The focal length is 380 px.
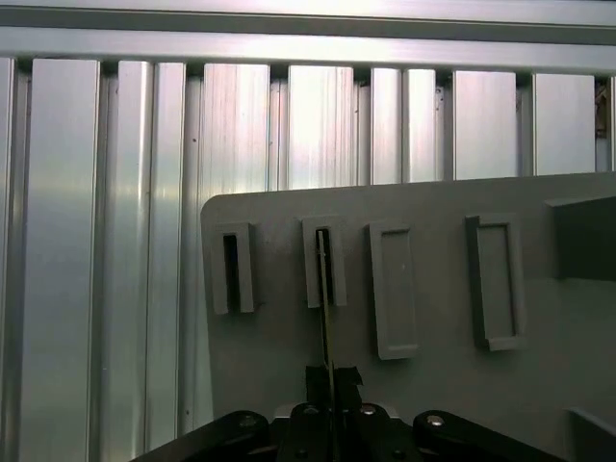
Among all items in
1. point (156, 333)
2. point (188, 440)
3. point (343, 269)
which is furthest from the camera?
point (156, 333)

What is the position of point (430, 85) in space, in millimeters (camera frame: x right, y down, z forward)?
(59, -73, 183)

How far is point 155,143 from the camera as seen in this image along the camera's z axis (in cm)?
17.9

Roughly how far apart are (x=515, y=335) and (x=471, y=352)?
0.020 metres

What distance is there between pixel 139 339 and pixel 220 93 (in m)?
0.121

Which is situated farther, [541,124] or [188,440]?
[541,124]

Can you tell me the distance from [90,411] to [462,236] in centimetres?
18.8

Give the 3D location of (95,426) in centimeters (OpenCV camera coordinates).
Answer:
(-9.8, 8.8, 17.3)

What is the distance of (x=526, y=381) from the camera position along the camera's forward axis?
0.560 feet

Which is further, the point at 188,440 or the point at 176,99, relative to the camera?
the point at 176,99

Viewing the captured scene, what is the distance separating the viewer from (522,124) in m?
0.186

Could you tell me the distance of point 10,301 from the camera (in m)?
0.174

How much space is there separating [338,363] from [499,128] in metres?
0.135

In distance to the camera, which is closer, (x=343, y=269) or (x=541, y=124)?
(x=343, y=269)

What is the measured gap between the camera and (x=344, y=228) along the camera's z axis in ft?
0.554

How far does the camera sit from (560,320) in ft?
0.565

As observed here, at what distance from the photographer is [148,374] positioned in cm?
17.5

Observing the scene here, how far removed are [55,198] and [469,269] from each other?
0.193 meters

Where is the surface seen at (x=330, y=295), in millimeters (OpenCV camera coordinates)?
(10, 26, 164)

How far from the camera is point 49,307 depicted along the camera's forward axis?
0.174 meters

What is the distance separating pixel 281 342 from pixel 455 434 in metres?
0.087

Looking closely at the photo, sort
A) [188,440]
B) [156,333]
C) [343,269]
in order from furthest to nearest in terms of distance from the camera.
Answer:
1. [156,333]
2. [343,269]
3. [188,440]

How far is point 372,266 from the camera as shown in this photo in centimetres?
16.7
